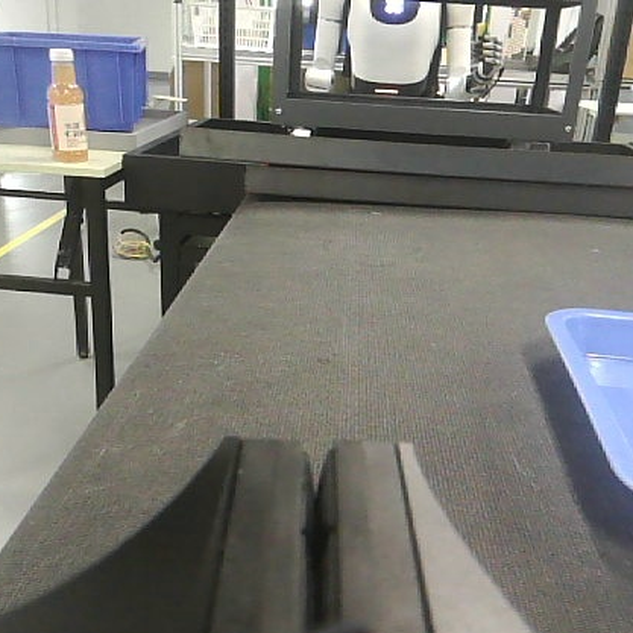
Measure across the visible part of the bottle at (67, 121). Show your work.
Actual size ≈ 16.9 cm
Opposite edges: (62, 50), (70, 162)
Size in pixels = √((70 - 62)² + (162 - 50)²) = 112 px
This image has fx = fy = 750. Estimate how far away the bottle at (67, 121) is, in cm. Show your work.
Depth = focal length · actual size / size in pixels = 750 · 16.9 / 112 = 113.2 cm
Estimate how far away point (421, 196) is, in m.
0.94
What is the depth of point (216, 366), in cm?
50.4
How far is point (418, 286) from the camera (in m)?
0.69
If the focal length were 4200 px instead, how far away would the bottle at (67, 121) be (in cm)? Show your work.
Depth = focal length · actual size / size in pixels = 4200 · 16.9 / 112 = 633.8 cm
